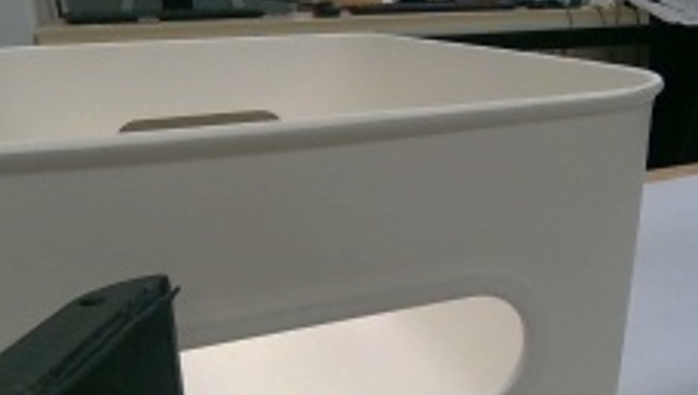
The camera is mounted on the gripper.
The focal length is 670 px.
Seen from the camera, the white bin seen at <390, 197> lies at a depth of 12 centimeters.
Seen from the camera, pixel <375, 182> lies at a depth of 12 centimeters.
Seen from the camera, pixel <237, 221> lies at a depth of 11 centimeters.
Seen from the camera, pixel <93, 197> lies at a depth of 10 centimeters.
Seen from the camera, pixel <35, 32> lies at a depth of 133 centimeters.
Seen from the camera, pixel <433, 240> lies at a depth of 12 centimeters.
